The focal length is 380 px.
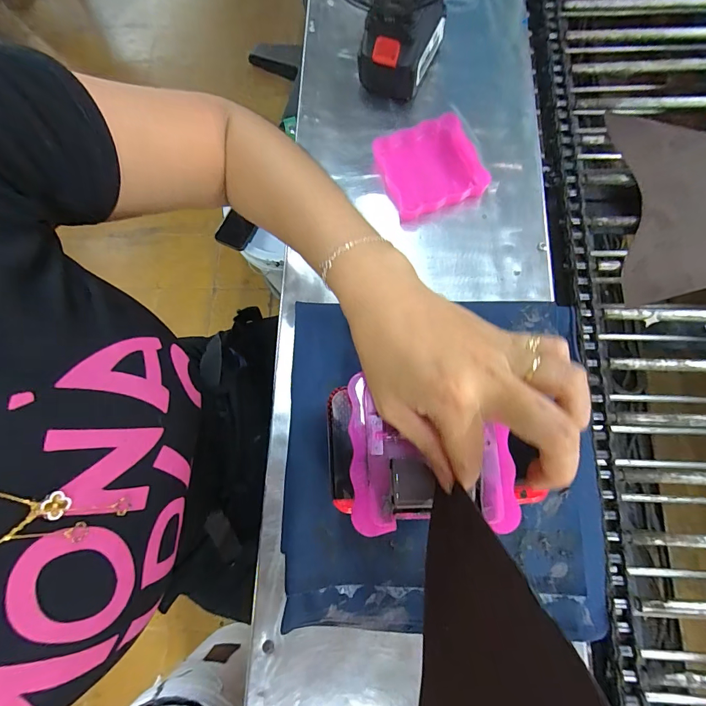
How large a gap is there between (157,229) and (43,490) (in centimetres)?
131.6

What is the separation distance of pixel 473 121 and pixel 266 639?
0.61 metres

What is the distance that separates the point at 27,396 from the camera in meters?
0.17

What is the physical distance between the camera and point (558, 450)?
0.538ft

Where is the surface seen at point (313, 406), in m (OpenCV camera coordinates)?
(-0.040, 0.055, 0.388)

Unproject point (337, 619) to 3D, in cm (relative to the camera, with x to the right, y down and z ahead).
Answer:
(-1.4, 24.1, 34.1)

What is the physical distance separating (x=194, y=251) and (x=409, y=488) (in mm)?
1268

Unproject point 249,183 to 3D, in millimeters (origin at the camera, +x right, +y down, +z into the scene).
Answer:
(-75, -122, 272)

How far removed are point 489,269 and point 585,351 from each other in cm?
13.6

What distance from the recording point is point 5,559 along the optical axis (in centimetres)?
16.5

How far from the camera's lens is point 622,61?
494 millimetres

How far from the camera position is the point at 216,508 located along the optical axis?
1.275ft

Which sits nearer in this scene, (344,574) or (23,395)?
(23,395)

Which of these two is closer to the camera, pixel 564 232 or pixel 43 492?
pixel 43 492

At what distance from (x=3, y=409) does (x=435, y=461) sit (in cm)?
20.8

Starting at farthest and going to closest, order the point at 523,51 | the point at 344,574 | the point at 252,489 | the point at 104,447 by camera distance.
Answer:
the point at 523,51 > the point at 252,489 > the point at 344,574 > the point at 104,447

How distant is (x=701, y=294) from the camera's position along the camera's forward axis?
0.42 metres

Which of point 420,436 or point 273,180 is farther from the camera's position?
point 273,180

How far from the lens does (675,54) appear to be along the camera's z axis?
1.616 feet

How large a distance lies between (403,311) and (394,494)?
0.403 feet

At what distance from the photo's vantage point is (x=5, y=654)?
16.7cm

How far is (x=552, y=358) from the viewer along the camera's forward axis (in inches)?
7.15

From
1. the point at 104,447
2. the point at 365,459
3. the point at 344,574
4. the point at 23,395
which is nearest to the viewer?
the point at 23,395
